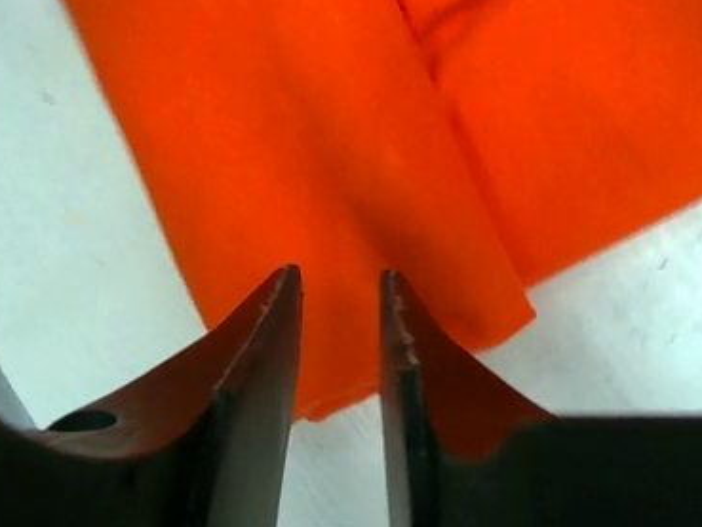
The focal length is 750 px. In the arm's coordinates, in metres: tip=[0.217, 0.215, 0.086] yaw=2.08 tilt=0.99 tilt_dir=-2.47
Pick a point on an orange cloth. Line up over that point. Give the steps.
Orange cloth: pixel (438, 8)
Where the gripper would land: (385, 284)
Offset right in the picture ≈ 0.014 m
Offset up in the picture ≈ 0.072 m
Picture right, in the arm's axes = (cos(yaw), sin(yaw)) = (cos(2.08), sin(2.08)) = (-0.487, 0.873)
Picture up, in the arm's axes = (-sin(yaw), cos(yaw)) = (-0.873, -0.487)
Move = offset right × picture right + offset up × picture up = 0.014 × (-0.487, 0.873) + 0.072 × (-0.873, -0.487) = (-0.070, -0.023) m
New position = tip + move = (0.217, 0.215) + (-0.070, -0.023) = (0.147, 0.192) m
Distance to move = √((-0.070)² + (-0.023)²) = 0.074 m
Lined up already (within 0.02 m)? 0.074 ≥ 0.02, so no
